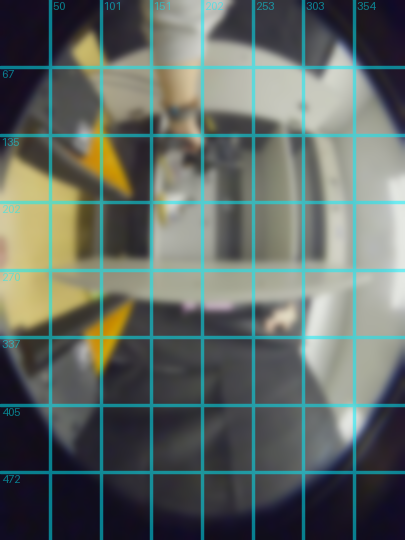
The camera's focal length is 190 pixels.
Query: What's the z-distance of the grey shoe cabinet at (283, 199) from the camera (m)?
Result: around 0.518 m
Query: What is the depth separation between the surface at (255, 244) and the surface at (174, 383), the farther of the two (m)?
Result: around 0.177 m
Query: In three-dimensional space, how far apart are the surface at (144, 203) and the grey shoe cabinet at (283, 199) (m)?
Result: around 0.611 m
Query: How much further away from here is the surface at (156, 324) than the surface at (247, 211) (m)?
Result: around 0.298 m
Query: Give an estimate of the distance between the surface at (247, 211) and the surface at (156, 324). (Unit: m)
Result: around 0.833 m
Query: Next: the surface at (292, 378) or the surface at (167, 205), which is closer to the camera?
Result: the surface at (167, 205)
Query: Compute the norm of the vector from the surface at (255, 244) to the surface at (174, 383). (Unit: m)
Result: around 0.926 m
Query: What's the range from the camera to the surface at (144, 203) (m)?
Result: around 0.679 m
